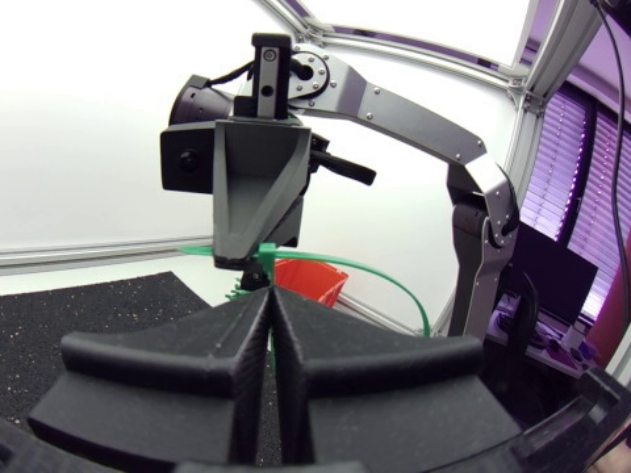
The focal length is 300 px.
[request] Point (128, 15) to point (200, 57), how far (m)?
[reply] 0.225
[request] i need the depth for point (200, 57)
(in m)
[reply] 0.579
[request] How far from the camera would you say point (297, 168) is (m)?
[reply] 0.131
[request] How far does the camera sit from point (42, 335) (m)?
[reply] 0.283
